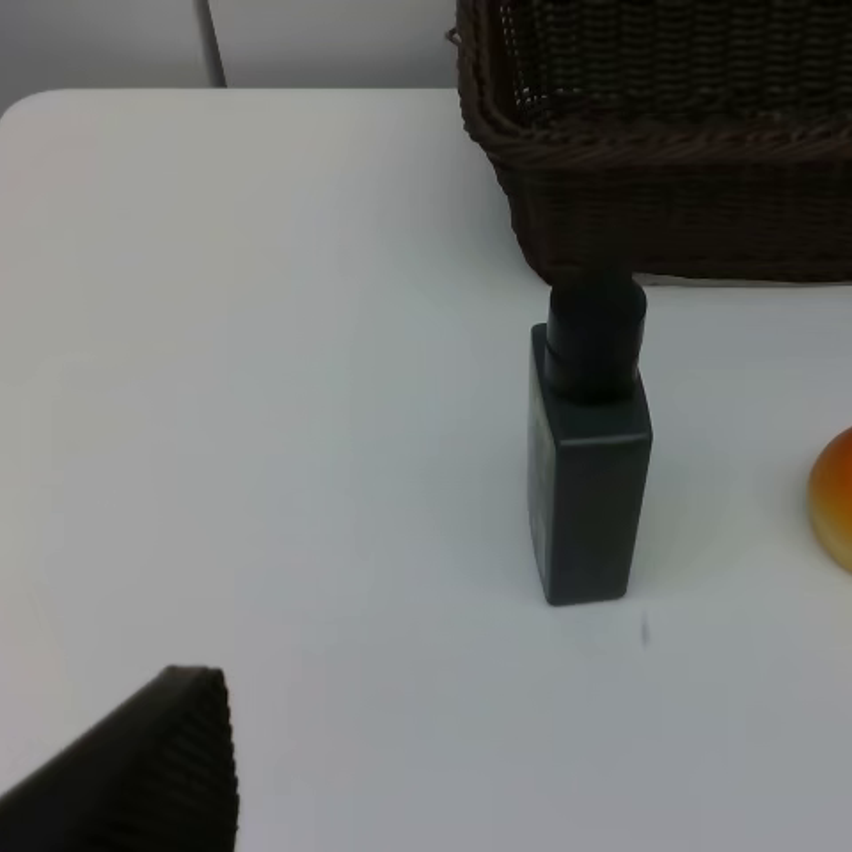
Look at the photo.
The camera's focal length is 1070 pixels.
### Estimate depth: the dark green rectangular pump bottle at (590, 453). [m] Tell me briefly.
0.343 meters.

### How far across, left or right, is the dark green rectangular pump bottle at (590, 453) from the jaws? [m] Tell me briefly.
Estimate: 0.018 meters right.

